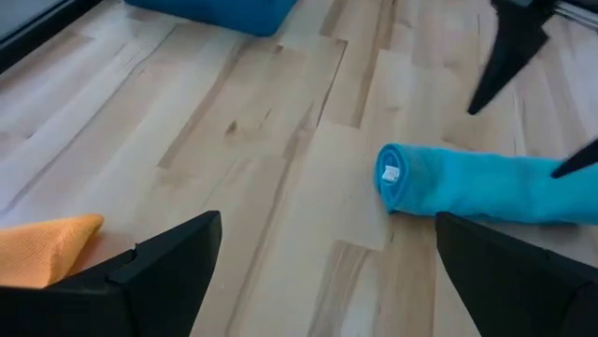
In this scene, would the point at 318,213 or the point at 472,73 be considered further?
the point at 472,73

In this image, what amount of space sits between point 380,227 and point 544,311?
0.631ft

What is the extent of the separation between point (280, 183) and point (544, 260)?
21.8 cm

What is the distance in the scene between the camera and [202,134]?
0.300m

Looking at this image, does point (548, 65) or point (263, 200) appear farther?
point (548, 65)

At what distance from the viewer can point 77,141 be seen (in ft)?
0.939

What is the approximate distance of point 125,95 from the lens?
0.324 metres

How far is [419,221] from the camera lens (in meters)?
0.260

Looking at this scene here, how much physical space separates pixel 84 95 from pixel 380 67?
1.110ft

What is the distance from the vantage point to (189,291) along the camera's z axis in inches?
3.26

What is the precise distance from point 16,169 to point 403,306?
34.5 cm

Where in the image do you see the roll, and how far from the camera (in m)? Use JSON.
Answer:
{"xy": [468, 183], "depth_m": 0.247}

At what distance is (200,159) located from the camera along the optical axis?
0.283 m

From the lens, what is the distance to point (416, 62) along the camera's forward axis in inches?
15.21

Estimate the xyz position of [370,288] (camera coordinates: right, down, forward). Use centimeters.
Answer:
(5.2, 8.8, 22.7)

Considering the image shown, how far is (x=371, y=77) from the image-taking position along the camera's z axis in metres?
0.363

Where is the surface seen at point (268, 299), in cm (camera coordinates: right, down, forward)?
(-2.4, 9.2, 21.9)

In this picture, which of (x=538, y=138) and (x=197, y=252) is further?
(x=538, y=138)
